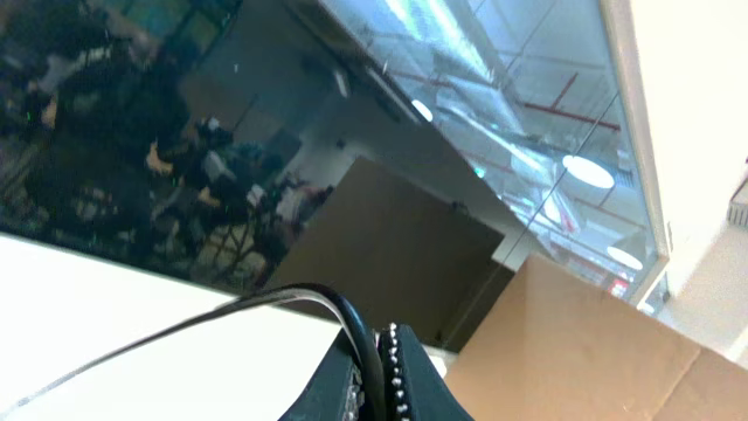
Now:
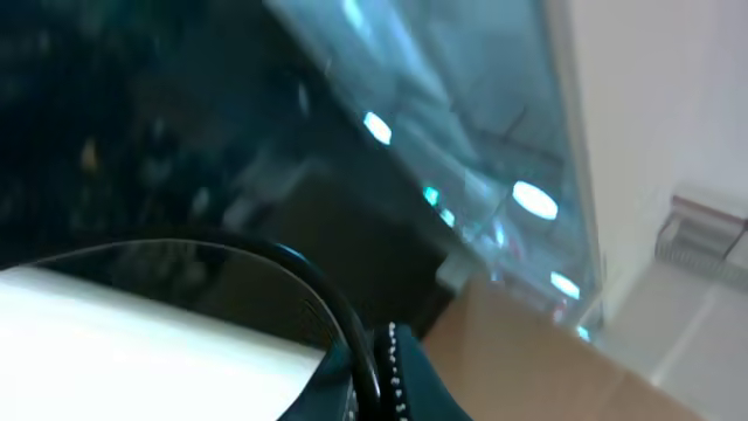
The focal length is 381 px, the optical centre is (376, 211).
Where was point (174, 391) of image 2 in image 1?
[263, 370]
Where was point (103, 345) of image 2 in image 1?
[205, 332]
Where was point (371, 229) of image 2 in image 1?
[427, 215]
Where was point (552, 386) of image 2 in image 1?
[618, 362]
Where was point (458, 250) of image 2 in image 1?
[514, 230]
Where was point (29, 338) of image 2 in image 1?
[151, 327]
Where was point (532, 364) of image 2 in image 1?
[596, 340]
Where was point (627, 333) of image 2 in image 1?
[696, 306]
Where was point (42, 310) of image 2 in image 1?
[159, 304]
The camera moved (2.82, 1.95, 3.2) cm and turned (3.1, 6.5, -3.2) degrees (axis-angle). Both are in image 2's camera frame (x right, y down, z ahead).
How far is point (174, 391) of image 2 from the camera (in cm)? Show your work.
Match in image 1: (263, 370)
Lens distortion: small
Corrected for the turn = (263, 370) rotated by (-3.1, -6.5, 3.2) degrees = (201, 394)
Disparity in x = 201 − 174 = 27 px
Pixels from centre = 201 − 376 = -175 px
Depth = (focal length × move right − pixels from centre × move ahead) / disparity = (381 × 2.82 − (-175) × 3.2) / 27 = (1074.42 − (-560)) / 27 = 1634.42 / 27 = 60.5 cm
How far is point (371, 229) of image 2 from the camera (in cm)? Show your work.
Match in image 1: (427, 215)
Lens distortion: small
Corrected for the turn = (427, 215) rotated by (-3.1, -6.5, 3.2) degrees = (383, 237)
Disparity in x = 383 − 371 = 12 px
Pixels from centre = 383 − 376 = 7 px
Depth = (focal length × move right − pixels from centre × move ahead) / disparity = (381 × 2.82 − 7 × 3.2) / 12 = (1074.42 − 22.4) / 12 = 1052.02 / 12 = 87.7 cm
